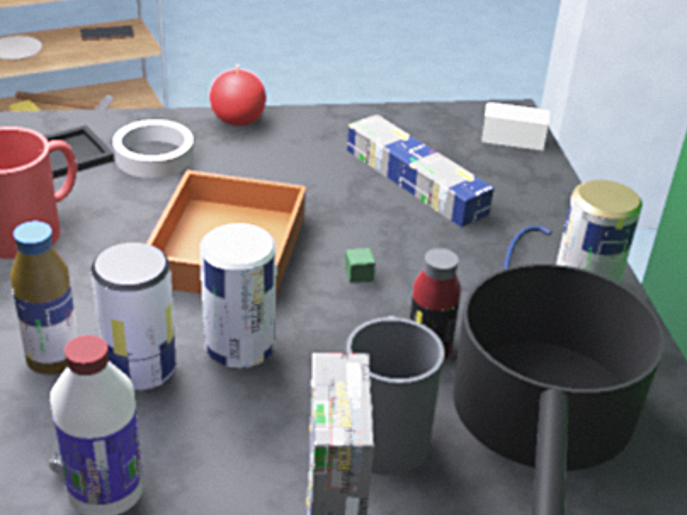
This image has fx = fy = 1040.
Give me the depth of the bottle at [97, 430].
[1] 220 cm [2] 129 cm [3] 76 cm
[3] 76 cm
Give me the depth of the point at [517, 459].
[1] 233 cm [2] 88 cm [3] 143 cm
[2] 88 cm
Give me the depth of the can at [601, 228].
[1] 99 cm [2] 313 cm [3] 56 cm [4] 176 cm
[1] 99 cm
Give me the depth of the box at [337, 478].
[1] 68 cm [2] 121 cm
[1] 68 cm
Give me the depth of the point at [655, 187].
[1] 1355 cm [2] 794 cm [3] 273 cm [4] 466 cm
[3] 273 cm
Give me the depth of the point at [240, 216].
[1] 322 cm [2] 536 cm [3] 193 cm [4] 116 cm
[4] 116 cm
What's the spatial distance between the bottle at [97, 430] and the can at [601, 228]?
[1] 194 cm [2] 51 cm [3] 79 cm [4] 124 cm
[2] 51 cm
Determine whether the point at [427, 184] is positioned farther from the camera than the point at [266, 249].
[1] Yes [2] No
[1] Yes
